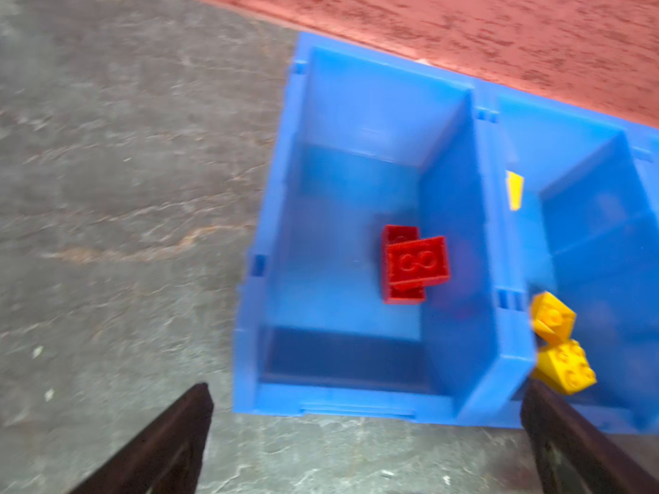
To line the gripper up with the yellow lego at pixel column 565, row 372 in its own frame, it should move 16.2cm right and 12.9cm down.
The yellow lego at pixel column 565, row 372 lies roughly 23.5cm from the fingertips.
